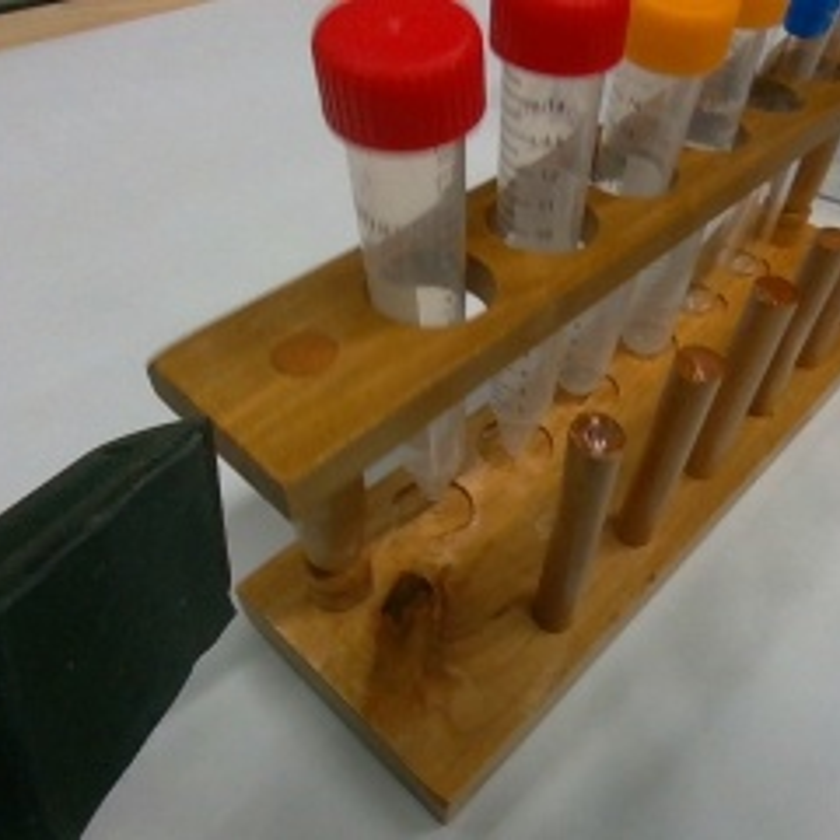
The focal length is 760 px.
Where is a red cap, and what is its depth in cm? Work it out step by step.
Location: (397, 47)
Edge pixels: (320, 75), (481, 75)
Apparent size = 481 − 320 = 161 px
True size ≈ 2.1 cm
Distance from the camera = focal length × true size / apparent size = 760 × 2.1 / 161 = 9.9 cm
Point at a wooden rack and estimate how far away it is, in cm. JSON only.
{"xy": [316, 379], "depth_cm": 11.5}
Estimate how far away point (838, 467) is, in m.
0.227
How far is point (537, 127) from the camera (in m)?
0.121
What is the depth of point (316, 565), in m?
0.152
